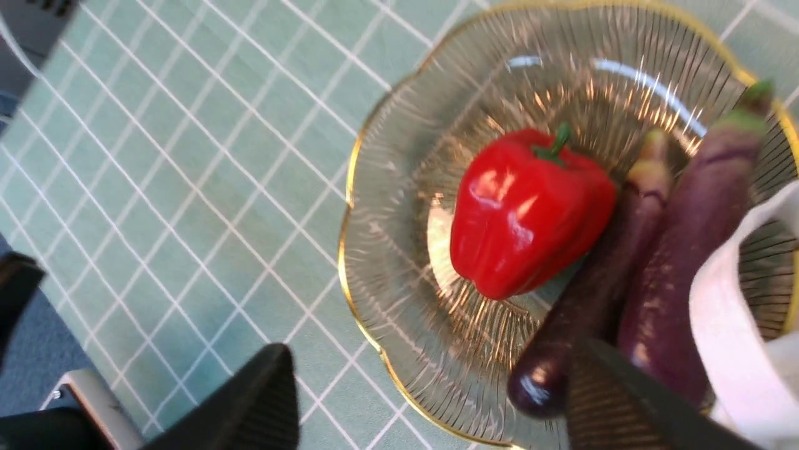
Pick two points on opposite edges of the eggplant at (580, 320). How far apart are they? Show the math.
True size ≈ 13.9 cm
Endpoints: (527, 414), (667, 168)
Apparent size = √((667 - 527)² + (414 - 168)²) = 283 px
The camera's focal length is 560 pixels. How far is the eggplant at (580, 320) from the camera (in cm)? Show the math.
Depth = focal length · true size / apparent size = 560 · 13.9 / 283 = 27.5 cm
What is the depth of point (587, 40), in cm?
32.8
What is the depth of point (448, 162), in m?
0.354
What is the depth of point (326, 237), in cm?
38.5
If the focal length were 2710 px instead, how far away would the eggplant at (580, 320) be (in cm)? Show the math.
Depth = focal length · true size / apparent size = 2710 · 13.9 / 283 = 133.1 cm
